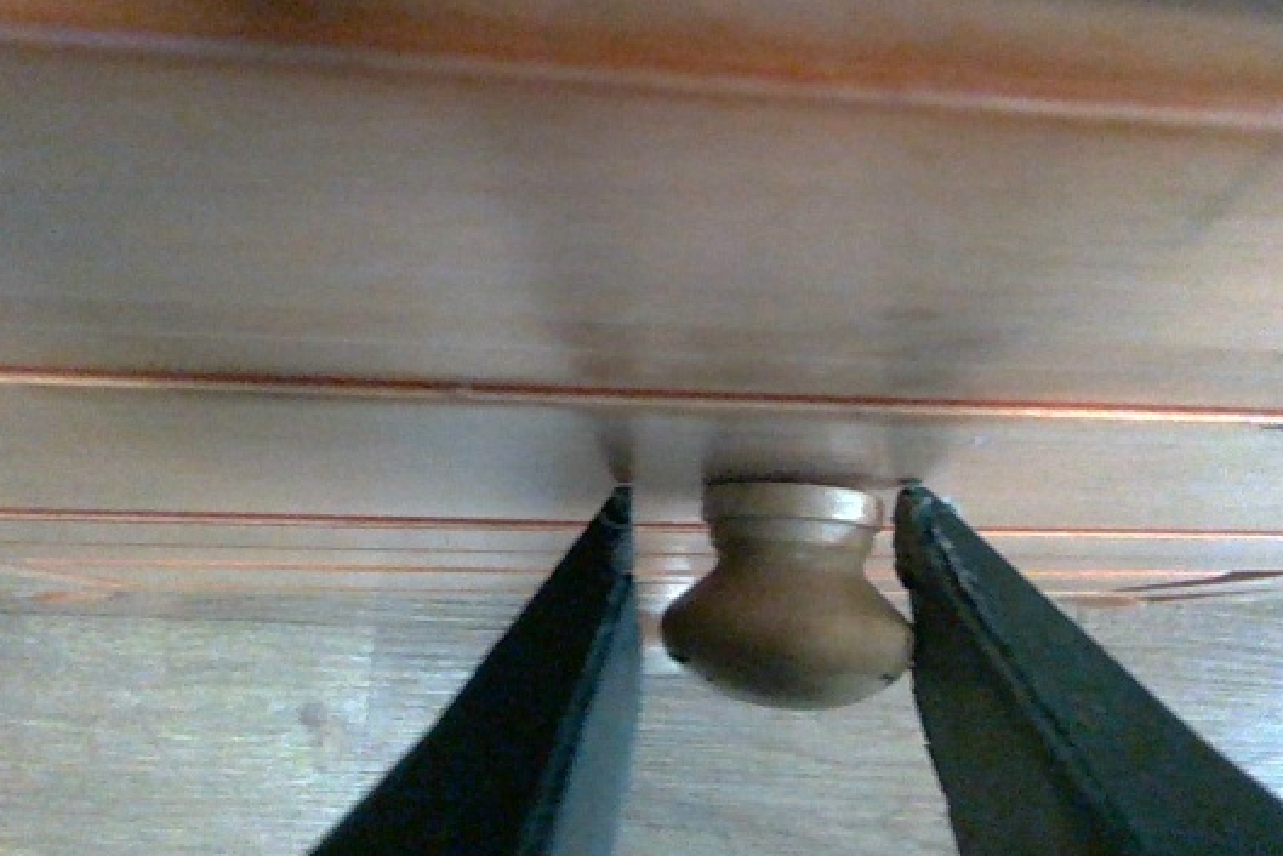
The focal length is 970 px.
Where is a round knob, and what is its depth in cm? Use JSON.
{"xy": [784, 629], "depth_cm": 8.9}
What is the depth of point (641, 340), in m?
0.064
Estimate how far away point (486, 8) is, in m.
0.036
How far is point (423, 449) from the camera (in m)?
0.090
